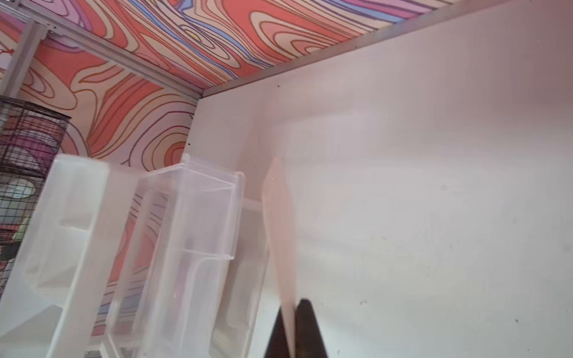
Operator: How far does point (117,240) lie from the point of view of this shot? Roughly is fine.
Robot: about 12 inches
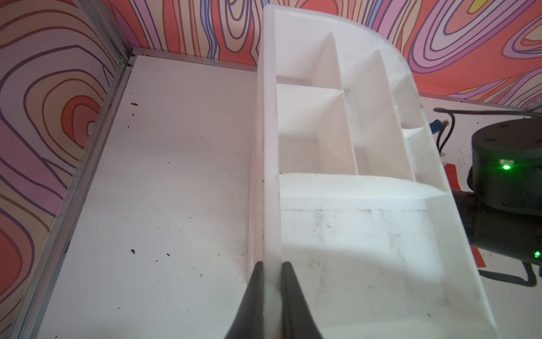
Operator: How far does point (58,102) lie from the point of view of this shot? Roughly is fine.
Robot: about 13 inches
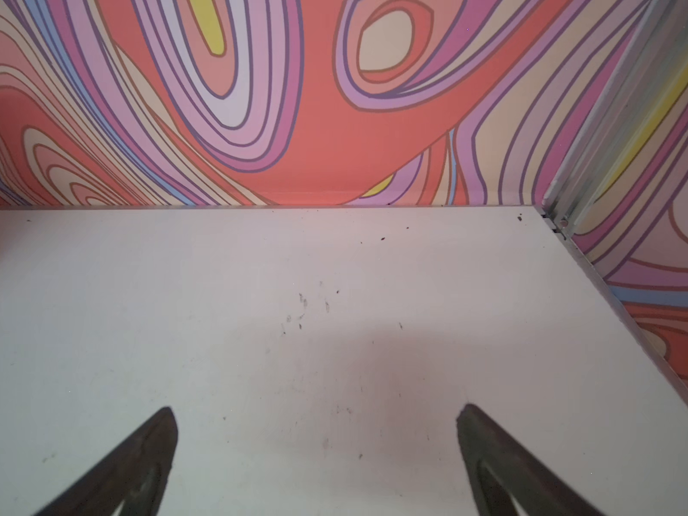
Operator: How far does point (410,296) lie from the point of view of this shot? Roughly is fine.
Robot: about 12 inches
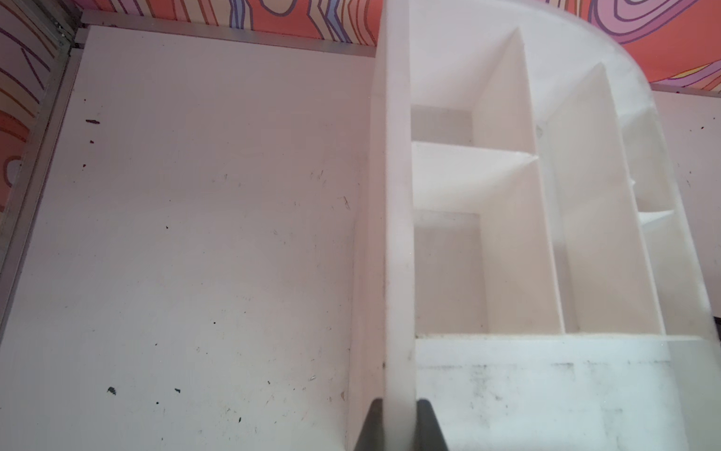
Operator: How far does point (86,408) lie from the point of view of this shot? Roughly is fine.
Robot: about 12 inches
